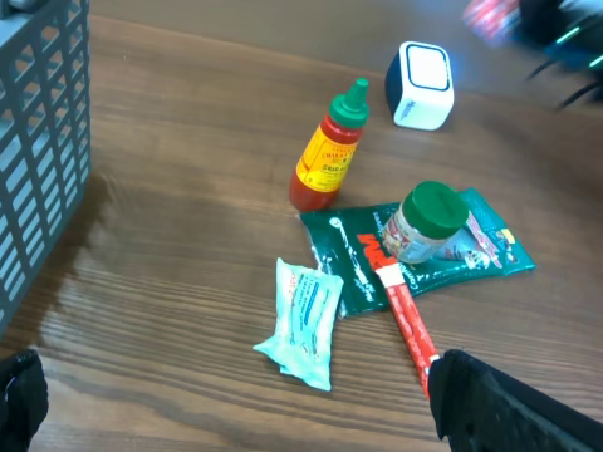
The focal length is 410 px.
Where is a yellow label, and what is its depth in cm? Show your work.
Pixel: (324, 162)
Opposite edges: (304, 151), (346, 172)
Apparent size = √((346 - 304)² + (172 - 151)²) = 47 px
Physical size ≈ 5.4 cm
Distance from the camera = focal length × physical size / apparent size = 410 × 5.4 / 47 = 47.1 cm
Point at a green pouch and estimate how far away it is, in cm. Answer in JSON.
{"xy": [484, 252], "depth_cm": 52.0}
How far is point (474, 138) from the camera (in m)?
0.69
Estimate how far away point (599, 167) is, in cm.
70.7
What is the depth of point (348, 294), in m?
0.45
